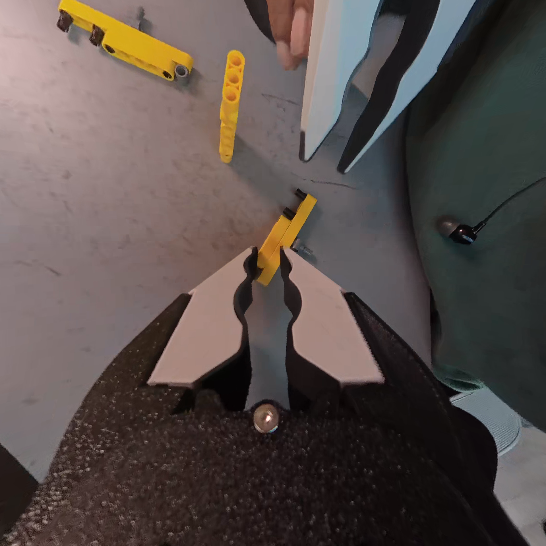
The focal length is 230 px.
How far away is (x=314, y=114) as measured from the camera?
0.116 m

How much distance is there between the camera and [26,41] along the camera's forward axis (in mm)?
128

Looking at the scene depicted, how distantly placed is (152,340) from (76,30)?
19.0 cm

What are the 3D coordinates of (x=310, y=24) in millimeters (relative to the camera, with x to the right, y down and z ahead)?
(18, -119, 110)

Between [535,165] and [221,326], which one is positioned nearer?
[221,326]

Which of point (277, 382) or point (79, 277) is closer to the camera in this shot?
point (79, 277)

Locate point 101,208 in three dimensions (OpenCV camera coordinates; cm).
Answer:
(-10.2, -3.8, 13.7)

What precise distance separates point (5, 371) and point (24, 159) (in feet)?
0.385

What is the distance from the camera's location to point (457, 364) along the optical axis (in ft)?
0.583

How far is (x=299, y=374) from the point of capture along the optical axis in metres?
0.074

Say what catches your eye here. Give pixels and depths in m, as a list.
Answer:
- flat yellow beam [285,236]: 0.154 m
- grey desk [103,236]: 0.137 m
- green cushion [487,206]: 0.145 m
- black earbud [456,230]: 0.151 m

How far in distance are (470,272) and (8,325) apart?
0.286 m

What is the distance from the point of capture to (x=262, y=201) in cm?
16.0

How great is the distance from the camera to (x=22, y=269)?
12.7cm

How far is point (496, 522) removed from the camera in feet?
0.136

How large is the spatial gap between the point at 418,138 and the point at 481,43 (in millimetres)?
66

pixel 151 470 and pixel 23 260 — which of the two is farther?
pixel 23 260

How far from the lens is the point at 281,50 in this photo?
0.130 metres
